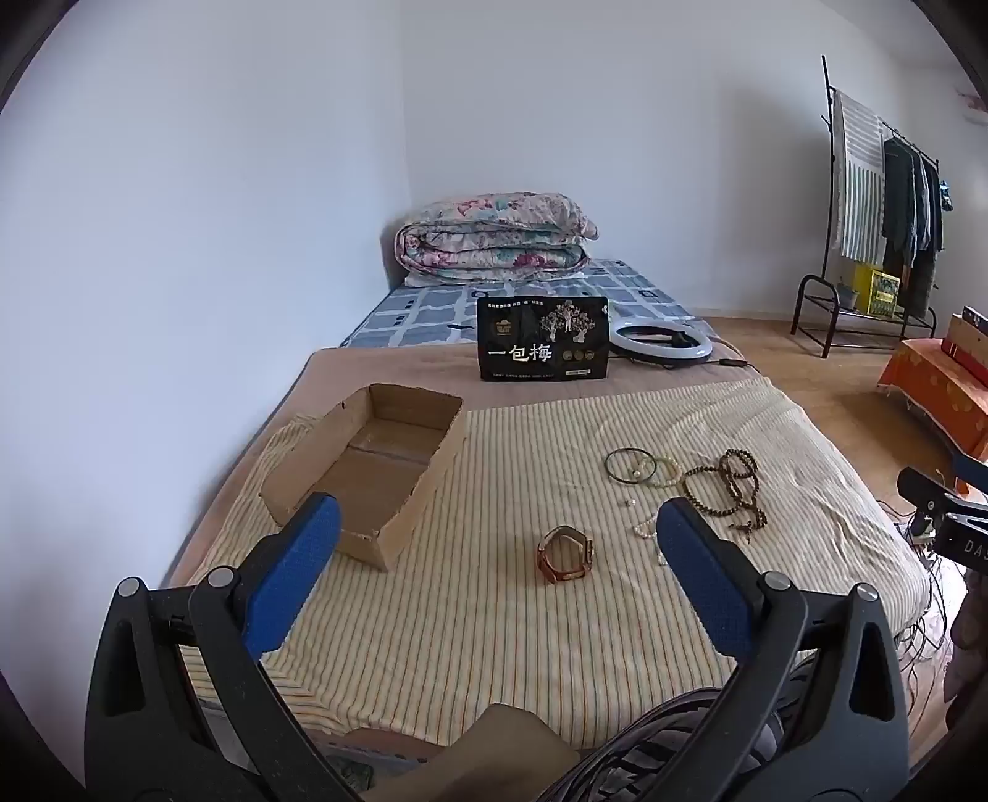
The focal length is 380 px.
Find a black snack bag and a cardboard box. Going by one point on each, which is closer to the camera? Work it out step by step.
Black snack bag: at (530, 338), depth ≈ 66.6 cm
Cardboard box: at (386, 446), depth ≈ 51.9 cm
Depths: 51.9 < 66.6
Answer: cardboard box
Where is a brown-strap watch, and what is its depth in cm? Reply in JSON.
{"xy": [554, 575], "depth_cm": 32.9}
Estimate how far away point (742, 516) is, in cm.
37.4
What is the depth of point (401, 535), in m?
0.366
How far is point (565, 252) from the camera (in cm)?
134.6
